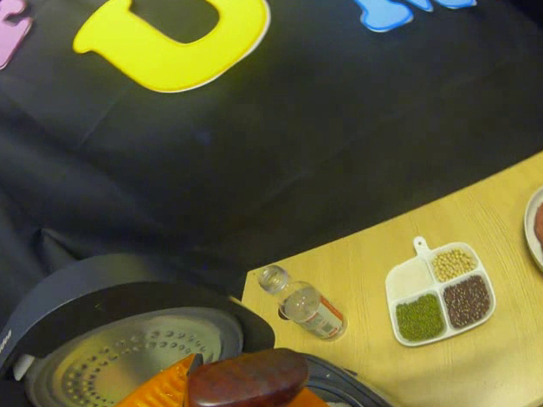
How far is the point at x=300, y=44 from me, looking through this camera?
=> Approx. 14.6 inches
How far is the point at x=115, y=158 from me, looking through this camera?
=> Approx. 18.9 inches
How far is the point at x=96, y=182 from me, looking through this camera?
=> Approx. 20.2 inches
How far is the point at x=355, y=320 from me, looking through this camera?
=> Approx. 16.1 inches
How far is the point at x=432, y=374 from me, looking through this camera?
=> Approx. 10.2 inches
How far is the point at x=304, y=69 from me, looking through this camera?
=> Approx. 15.6 inches
